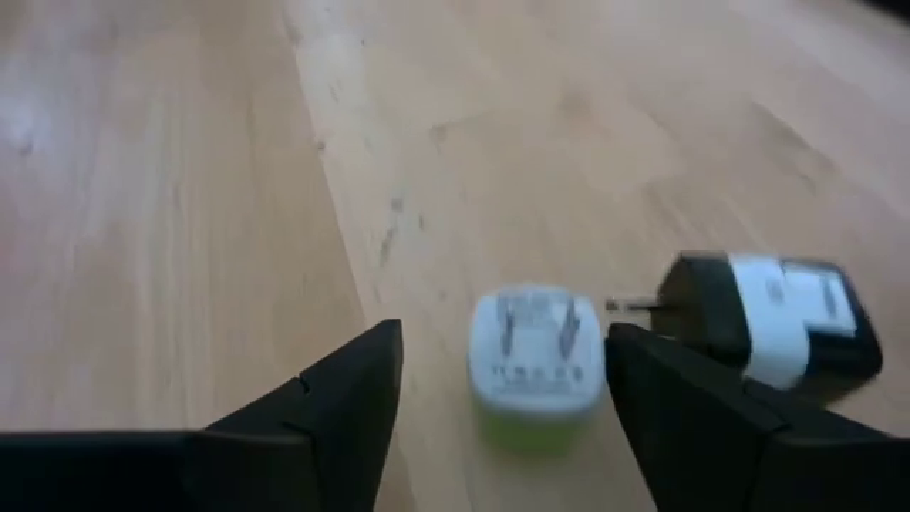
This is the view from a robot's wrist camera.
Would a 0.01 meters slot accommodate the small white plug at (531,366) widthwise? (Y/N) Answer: N
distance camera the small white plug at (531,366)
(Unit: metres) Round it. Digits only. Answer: 0.09
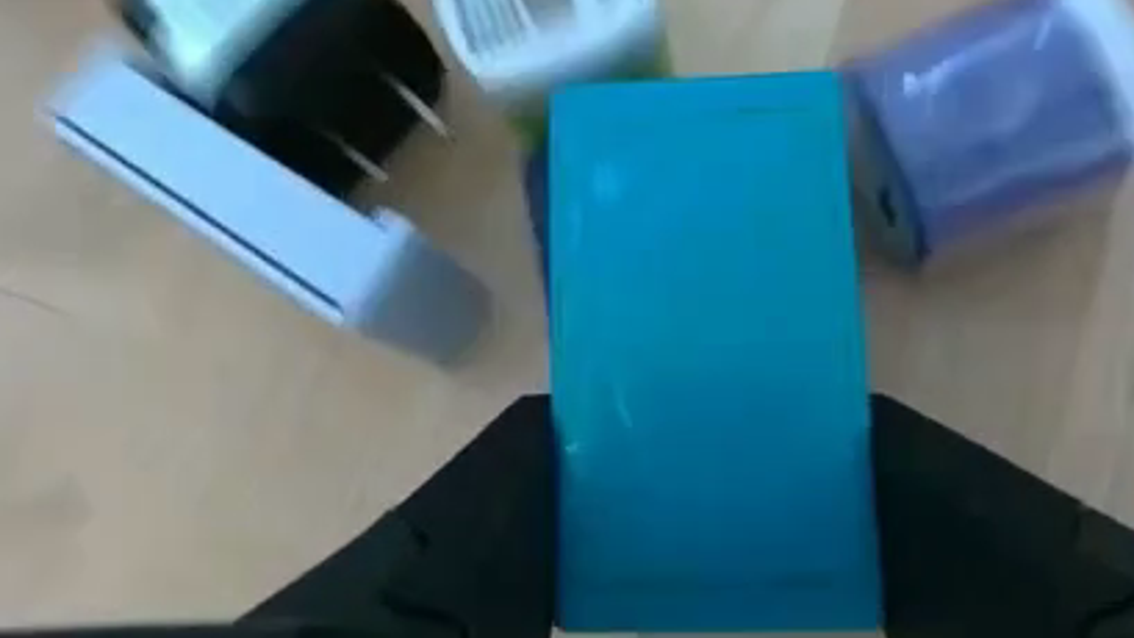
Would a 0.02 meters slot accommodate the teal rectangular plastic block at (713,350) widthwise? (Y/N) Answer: N
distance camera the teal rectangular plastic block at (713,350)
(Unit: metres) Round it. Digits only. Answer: 0.10
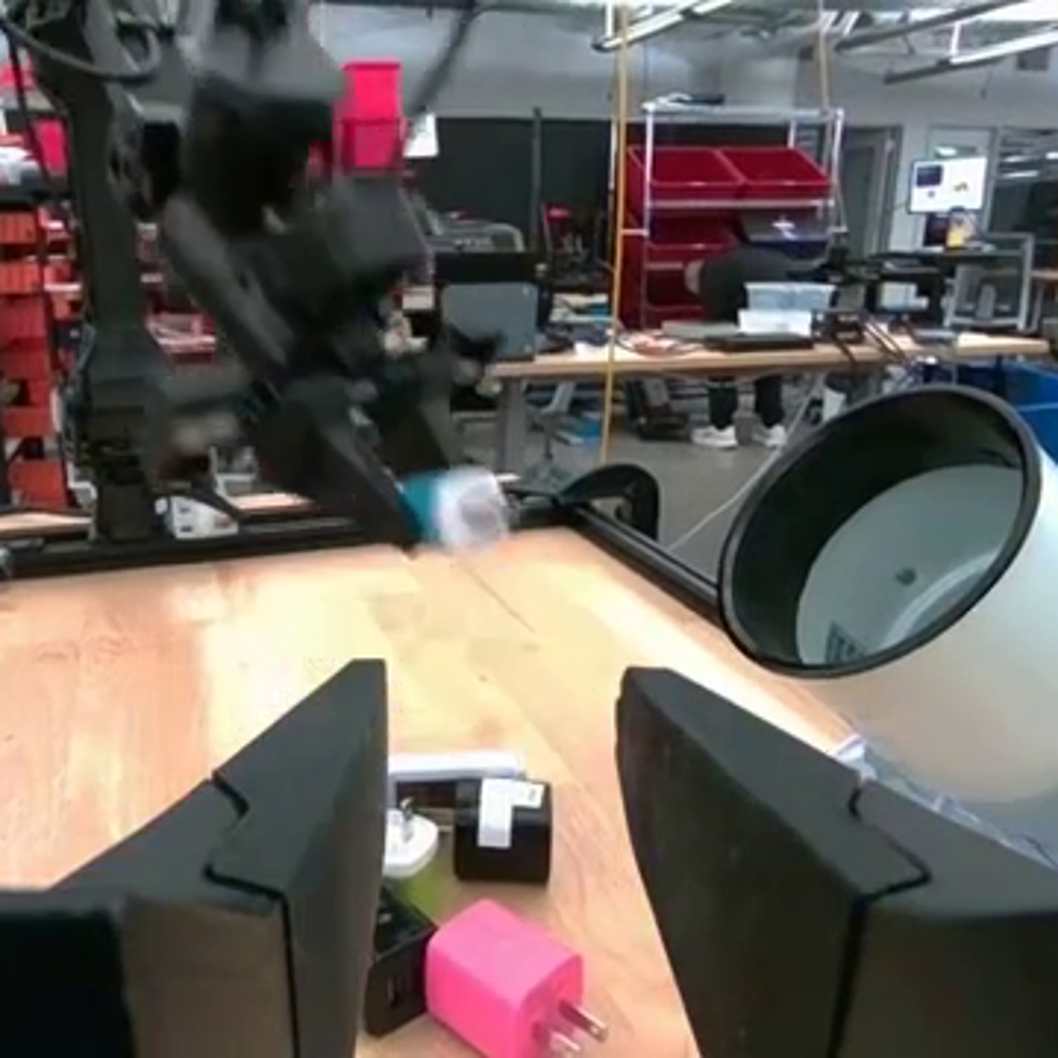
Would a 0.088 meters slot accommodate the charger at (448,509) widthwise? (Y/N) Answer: Y
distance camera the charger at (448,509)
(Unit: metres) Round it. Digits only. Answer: 0.38
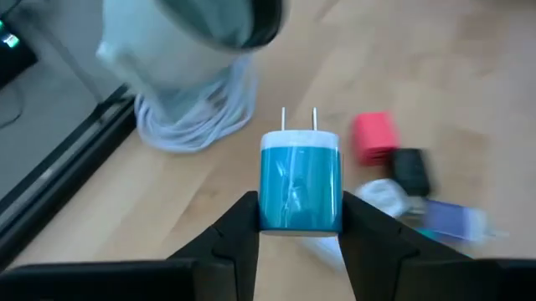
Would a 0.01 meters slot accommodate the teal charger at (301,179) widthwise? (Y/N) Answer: N
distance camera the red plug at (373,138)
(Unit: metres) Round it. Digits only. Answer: 0.24
